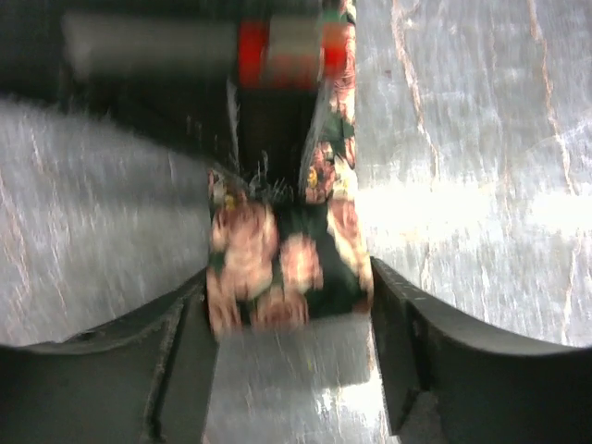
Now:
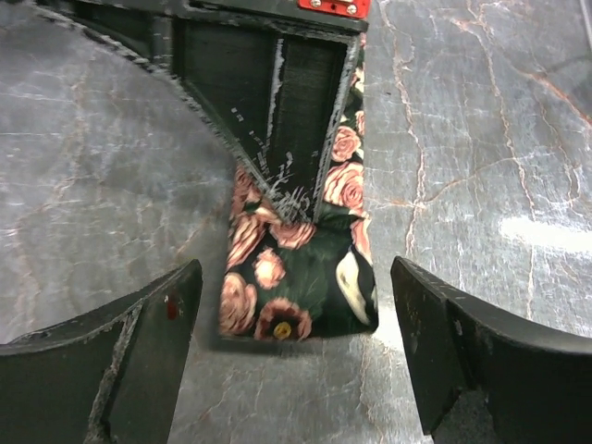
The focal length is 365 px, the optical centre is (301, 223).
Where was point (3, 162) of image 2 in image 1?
out of view
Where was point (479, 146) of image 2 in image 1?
[511, 130]
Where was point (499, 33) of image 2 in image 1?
out of view
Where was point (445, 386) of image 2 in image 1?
on the gripper
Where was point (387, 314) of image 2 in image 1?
hidden
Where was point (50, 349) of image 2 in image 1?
on the gripper
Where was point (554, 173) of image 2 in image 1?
out of view
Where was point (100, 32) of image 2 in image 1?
moved
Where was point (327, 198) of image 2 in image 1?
moved
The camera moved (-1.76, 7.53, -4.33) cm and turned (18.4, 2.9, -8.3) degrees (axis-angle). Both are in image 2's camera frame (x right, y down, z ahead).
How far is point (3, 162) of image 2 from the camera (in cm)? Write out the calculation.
Same point in image 1: out of view, so can't triangulate
Depth by eye ≈ 17.3 cm
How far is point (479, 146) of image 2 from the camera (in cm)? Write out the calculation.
Same point in image 1: (511, 130)
Lens distortion: small
Without the rotation = (511, 130) rotated by (-18.4, -2.9, 8.3) degrees = (486, 278)
Shift in y = 278 - 146 = 132 px
Pixels from centre = 278 - 223 = 55 px
Depth = (focal length · move down - pixels from centre · move ahead) / shift = (365 · 7.53 - 55 · (-4.33)) / 132 = (2748.45 - (-238.15)) / 132 = 2986.6 / 132 = 22.6 cm
